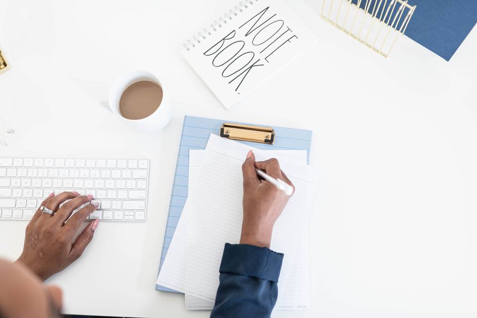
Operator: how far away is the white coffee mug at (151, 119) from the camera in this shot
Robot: around 84.2 cm
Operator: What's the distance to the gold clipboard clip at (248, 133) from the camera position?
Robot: around 88.8 cm
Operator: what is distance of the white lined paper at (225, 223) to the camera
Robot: around 84.7 cm
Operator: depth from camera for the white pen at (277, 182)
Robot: around 79.5 cm
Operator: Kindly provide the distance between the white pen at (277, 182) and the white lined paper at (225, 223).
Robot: around 12.4 cm
